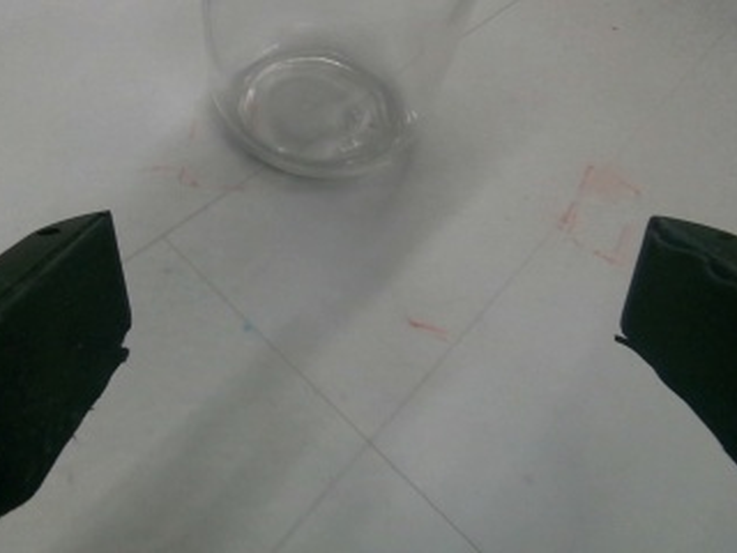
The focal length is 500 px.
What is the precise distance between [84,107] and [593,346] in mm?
201

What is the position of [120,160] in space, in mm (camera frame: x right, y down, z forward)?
(-87, -41, 171)

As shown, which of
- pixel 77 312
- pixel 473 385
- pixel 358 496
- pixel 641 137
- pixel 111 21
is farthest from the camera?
pixel 641 137

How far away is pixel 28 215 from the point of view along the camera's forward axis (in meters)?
0.154

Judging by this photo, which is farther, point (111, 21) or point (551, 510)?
point (111, 21)

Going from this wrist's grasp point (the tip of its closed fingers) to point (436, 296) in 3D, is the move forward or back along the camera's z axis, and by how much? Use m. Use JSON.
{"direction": "forward", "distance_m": 0.062}

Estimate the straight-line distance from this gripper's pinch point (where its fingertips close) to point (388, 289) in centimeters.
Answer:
6.1

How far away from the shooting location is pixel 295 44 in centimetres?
21.7

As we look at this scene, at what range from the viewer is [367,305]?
0.534ft

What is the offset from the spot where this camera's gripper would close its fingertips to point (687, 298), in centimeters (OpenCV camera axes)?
(4.6, 0.8, -3.4)

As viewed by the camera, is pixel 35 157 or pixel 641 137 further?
pixel 641 137

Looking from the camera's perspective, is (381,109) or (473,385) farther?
(381,109)

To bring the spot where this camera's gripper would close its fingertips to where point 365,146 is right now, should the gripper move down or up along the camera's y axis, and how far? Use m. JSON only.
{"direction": "up", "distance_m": 0.046}

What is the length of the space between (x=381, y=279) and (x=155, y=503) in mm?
93

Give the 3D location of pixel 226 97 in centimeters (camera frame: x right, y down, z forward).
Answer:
(-5.6, -7.0, 19.4)

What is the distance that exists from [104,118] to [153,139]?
0.79 inches

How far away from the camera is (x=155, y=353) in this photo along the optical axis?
0.142 metres

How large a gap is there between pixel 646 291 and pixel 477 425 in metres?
0.083

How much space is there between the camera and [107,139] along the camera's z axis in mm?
174

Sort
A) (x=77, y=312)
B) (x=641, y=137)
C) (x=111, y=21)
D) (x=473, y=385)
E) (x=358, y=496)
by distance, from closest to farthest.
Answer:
(x=77, y=312) → (x=358, y=496) → (x=473, y=385) → (x=111, y=21) → (x=641, y=137)

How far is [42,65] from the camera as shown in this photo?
18.4 cm

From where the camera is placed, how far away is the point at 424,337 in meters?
0.161

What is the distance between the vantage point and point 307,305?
15.9 centimetres

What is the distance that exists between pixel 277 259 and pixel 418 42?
13.6 centimetres

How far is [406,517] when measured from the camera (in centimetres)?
13.4

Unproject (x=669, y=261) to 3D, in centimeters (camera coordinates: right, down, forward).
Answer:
(4.5, -0.2, 7.7)
